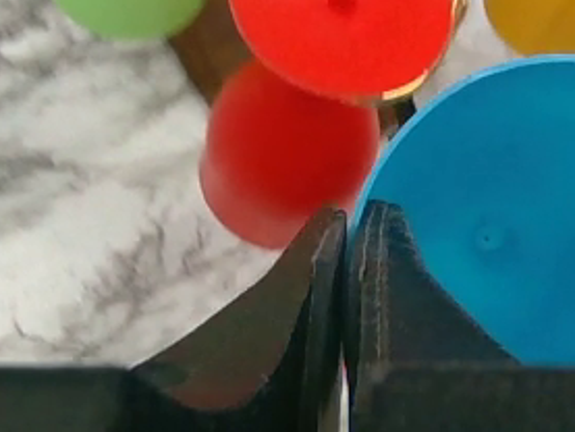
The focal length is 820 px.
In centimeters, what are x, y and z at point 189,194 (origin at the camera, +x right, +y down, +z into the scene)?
(-5.9, -1.5, 52.1)

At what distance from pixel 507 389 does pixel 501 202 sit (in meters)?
0.157

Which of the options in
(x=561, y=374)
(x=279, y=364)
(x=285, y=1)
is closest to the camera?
(x=561, y=374)

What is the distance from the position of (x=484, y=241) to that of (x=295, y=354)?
0.381 feet

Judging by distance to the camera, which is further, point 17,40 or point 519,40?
point 17,40

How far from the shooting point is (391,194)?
162 mm

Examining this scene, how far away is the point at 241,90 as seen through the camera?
0.336m

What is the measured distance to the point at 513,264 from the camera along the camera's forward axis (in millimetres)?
191

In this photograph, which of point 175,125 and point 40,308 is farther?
point 175,125

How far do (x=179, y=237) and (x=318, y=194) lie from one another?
0.181m

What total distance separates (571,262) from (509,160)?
0.030m

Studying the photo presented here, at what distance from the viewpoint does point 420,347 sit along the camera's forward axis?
0.082m

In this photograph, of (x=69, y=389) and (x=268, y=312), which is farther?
(x=268, y=312)

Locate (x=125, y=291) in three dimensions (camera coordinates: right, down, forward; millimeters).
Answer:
(-93, 43, 500)

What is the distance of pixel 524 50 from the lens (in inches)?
18.03

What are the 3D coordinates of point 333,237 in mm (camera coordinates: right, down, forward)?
(7, 3, 124)

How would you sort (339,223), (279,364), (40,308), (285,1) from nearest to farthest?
(279,364), (339,223), (285,1), (40,308)

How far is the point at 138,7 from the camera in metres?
0.391

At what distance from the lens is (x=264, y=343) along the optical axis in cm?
8.6

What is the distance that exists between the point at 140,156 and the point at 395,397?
1.638ft

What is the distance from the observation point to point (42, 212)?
0.503 m

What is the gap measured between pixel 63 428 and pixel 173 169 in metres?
0.494

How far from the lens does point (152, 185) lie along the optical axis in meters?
0.518
